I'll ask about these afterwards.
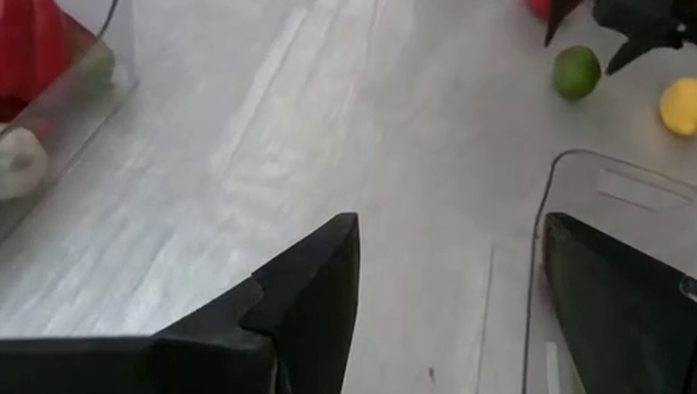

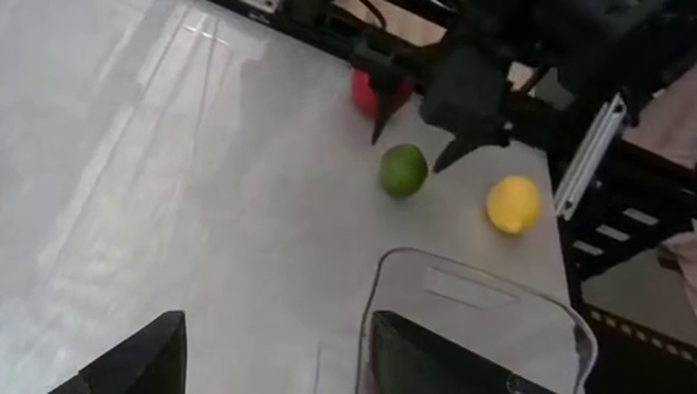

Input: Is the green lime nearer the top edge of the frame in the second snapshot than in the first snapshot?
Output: no
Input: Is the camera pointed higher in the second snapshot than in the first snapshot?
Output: yes
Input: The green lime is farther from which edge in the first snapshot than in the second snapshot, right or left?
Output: left
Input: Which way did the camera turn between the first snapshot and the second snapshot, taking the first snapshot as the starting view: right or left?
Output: right
